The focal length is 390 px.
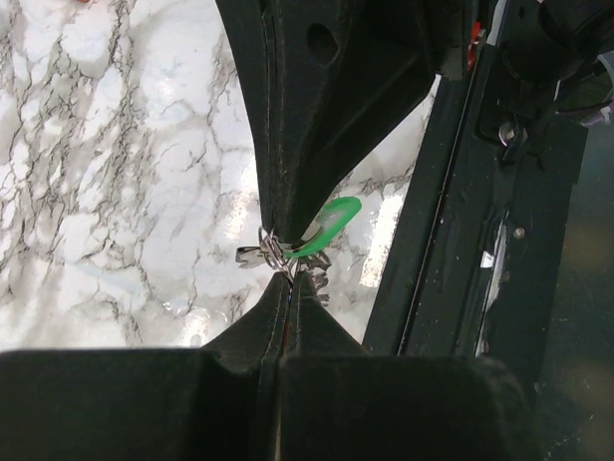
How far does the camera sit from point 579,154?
0.393 meters

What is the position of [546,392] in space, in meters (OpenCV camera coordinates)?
(0.212, 0.144, 0.340)

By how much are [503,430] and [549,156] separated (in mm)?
436

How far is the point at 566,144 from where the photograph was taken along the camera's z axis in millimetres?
394

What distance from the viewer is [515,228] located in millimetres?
369

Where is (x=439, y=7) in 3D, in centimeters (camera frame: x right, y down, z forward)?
(3.4, -5.8, 10.0)

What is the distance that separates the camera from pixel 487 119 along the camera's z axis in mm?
388

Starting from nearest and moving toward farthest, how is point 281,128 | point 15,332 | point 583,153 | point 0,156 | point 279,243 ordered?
1. point 281,128
2. point 279,243
3. point 15,332
4. point 0,156
5. point 583,153

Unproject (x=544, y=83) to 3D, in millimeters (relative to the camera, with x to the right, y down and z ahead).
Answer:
(239, -148, 387)

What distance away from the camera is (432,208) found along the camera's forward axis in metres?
0.370

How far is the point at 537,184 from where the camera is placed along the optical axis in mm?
381

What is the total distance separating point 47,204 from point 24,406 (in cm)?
36.2

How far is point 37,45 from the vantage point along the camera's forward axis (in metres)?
0.360

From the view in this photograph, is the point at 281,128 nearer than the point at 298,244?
Yes

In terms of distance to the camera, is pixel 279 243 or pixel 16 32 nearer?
pixel 279 243

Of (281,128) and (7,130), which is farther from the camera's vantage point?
(7,130)

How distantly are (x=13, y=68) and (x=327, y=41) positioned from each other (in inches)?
15.39

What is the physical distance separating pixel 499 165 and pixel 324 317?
0.351 meters

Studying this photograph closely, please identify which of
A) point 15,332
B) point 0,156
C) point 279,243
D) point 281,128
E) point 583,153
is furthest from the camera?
point 583,153

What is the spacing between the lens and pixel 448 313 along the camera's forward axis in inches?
13.72

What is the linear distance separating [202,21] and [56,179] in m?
0.203

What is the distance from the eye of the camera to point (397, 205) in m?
0.364

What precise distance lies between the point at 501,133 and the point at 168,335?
0.364 m
